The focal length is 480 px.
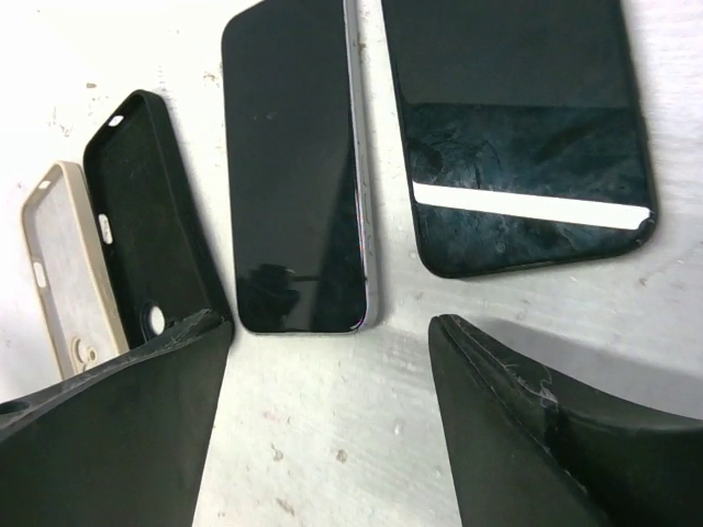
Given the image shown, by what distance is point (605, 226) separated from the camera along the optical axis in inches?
5.33

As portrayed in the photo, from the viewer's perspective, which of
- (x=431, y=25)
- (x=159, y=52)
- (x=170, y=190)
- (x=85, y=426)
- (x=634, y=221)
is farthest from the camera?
(x=159, y=52)

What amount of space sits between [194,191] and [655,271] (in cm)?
20.4

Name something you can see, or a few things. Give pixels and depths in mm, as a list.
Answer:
- black phone [516,132]: 148 mm
- beige phone case [66,269]: 320 mm
- silver-edged phone [297,165]: 197 mm
- empty black case [148,225]: 261 mm

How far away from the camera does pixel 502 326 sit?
0.529 feet

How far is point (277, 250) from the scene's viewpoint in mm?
203

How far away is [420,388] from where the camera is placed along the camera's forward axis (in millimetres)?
179

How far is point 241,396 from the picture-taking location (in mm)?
232

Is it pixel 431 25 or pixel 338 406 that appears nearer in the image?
pixel 431 25

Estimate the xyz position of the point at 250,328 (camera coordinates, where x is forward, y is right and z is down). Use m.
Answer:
(0.213, -0.045, 0.029)

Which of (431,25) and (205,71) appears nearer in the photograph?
(431,25)

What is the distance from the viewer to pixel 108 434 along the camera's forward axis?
70 millimetres

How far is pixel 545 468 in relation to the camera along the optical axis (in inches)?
2.80

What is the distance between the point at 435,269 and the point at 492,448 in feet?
0.259

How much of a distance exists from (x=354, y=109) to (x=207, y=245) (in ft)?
0.350

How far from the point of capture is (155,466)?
0.293 feet

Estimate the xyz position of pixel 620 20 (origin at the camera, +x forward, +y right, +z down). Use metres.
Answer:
(0.134, 0.075, -0.068)

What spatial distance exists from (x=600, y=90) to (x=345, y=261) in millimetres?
100
